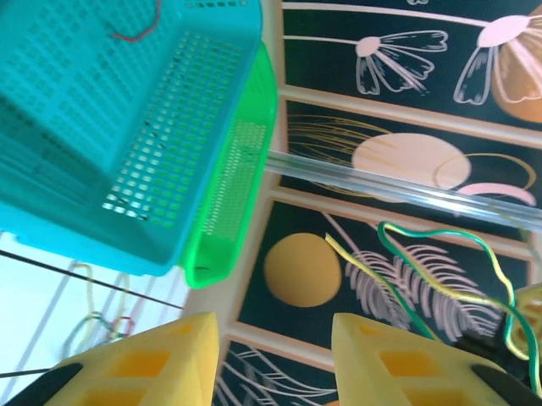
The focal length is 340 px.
Point (480, 128) or point (445, 342): which one is nearer the camera?
Point (480, 128)
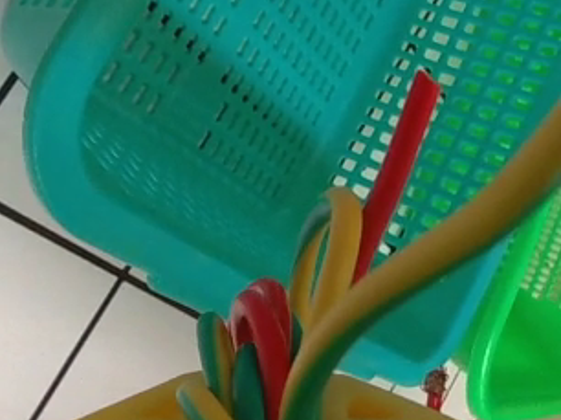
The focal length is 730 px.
Point (87, 254) or point (72, 173): which one is nearer the camera?
Point (72, 173)
